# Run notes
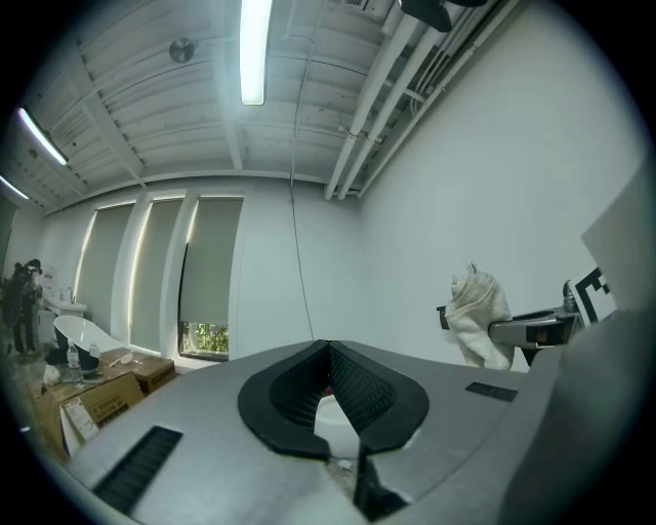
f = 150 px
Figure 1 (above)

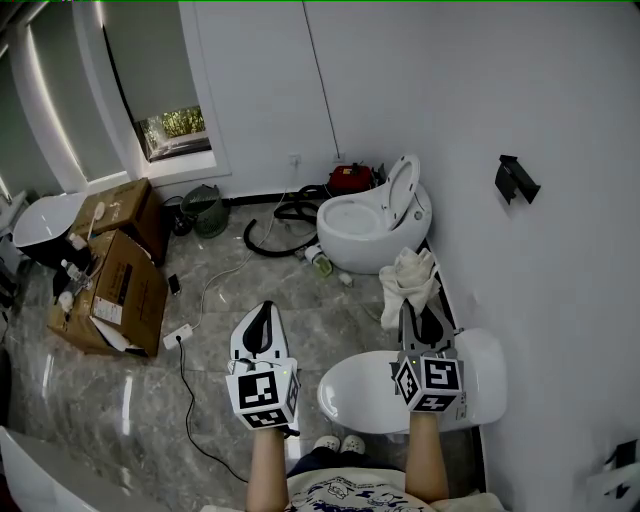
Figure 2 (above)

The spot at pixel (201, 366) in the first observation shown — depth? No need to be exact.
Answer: 1.3m
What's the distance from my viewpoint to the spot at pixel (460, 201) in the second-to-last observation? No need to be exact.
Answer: 0.8m
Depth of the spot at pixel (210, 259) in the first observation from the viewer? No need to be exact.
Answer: 1.7m
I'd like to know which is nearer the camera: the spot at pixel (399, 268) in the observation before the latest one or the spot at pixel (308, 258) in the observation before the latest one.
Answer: the spot at pixel (399, 268) in the observation before the latest one
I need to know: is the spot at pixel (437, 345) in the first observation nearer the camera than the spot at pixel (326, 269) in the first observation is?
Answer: yes
